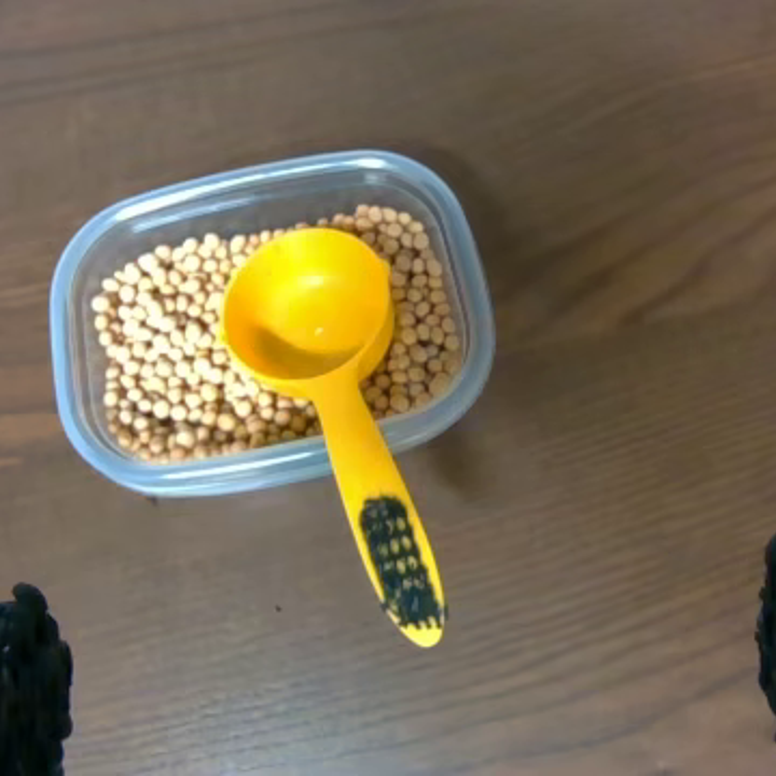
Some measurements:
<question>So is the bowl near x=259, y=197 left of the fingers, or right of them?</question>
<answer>left</answer>
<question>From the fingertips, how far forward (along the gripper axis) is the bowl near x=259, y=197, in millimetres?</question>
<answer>about 213 mm</answer>
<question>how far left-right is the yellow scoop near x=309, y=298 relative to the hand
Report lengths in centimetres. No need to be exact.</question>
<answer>left by 3 cm</answer>
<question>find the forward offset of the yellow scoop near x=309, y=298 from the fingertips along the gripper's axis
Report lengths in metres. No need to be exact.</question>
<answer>about 0.20 m</answer>
